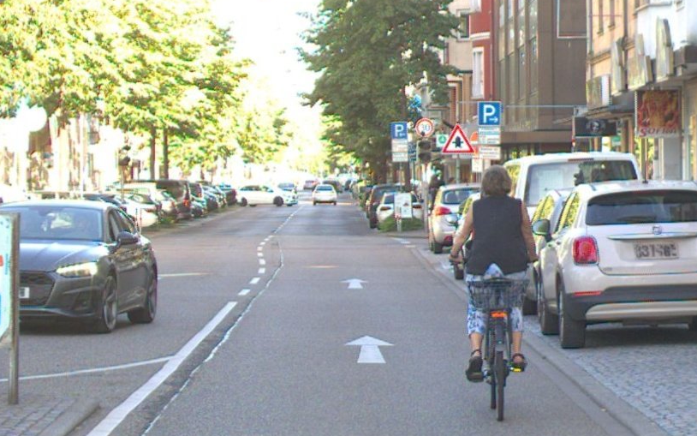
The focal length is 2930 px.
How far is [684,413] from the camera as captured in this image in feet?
66.3

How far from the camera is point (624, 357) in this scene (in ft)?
87.8

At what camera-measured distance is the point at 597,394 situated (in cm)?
2273

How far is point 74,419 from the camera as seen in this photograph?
1871 centimetres
